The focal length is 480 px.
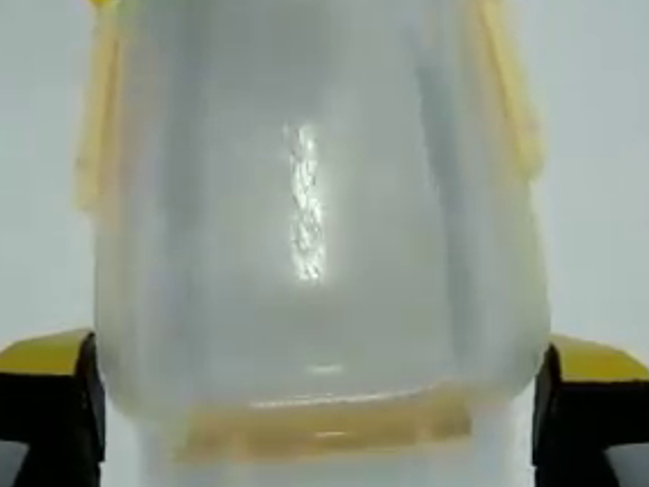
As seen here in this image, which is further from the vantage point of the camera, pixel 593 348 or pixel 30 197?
pixel 30 197

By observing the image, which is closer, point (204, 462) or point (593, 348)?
point (593, 348)

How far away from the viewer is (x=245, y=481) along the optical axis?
0.546 feet

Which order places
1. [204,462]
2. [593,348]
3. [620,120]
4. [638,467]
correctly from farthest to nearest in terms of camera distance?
1. [620,120]
2. [204,462]
3. [593,348]
4. [638,467]

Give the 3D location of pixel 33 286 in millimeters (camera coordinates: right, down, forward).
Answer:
(-119, 24, 175)

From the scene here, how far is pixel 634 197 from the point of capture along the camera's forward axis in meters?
0.183

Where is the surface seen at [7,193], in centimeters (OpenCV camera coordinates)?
(-13.9, -1.5, 18.1)

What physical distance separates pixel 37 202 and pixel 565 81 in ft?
0.781

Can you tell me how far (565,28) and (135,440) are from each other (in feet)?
0.849

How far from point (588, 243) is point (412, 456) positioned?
0.354 ft

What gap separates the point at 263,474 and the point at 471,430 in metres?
0.078

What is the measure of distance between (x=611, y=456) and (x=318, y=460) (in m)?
0.123

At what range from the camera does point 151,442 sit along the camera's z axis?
0.168m

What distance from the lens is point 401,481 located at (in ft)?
0.547

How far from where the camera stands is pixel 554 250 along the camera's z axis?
7.07 inches

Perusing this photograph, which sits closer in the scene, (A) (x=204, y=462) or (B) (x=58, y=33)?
(A) (x=204, y=462)

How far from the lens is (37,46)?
0.628 feet

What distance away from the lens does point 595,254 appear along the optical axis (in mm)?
179

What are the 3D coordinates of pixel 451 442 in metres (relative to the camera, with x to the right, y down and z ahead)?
(0.047, 0.077, 0.169)

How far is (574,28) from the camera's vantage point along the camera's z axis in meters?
0.195

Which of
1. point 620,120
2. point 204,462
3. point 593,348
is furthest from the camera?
point 620,120

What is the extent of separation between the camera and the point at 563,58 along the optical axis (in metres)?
0.192

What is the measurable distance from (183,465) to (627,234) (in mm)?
200
